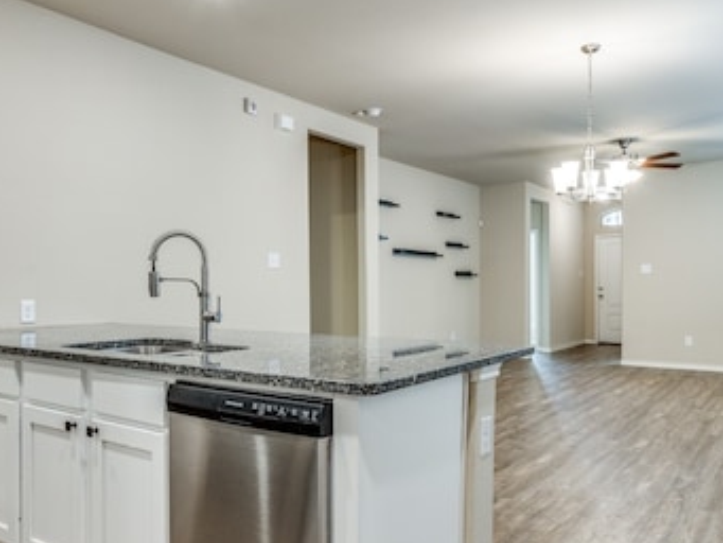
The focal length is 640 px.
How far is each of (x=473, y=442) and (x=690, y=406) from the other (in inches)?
181

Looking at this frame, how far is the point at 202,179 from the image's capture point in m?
4.17

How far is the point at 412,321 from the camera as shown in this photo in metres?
7.88

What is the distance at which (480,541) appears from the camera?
80.1 inches

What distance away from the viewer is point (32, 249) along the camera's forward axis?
3.26m

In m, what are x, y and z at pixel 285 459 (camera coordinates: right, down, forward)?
(-0.19, 0.47, 1.61)

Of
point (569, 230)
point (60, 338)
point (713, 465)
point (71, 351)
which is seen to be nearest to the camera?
point (71, 351)

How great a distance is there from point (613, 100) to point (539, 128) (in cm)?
99

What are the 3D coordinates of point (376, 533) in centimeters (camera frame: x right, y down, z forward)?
(4, 64, 157)

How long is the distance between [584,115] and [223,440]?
475 cm

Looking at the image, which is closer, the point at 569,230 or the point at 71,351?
the point at 71,351

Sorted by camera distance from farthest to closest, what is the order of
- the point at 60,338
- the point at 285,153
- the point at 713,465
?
the point at 285,153 > the point at 713,465 > the point at 60,338

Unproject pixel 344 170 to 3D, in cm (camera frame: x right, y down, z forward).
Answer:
(-16, -95, 606)

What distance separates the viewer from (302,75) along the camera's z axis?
14.4ft

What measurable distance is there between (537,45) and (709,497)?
270 cm

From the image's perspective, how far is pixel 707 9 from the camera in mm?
3331

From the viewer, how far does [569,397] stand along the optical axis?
6.09m

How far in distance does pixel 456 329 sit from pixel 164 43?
601cm

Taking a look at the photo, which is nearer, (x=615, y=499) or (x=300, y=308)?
(x=615, y=499)

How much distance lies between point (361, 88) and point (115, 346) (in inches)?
110

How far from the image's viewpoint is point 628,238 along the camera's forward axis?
8.33m

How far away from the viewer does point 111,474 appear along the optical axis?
2.05m

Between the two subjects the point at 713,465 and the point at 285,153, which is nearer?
the point at 713,465
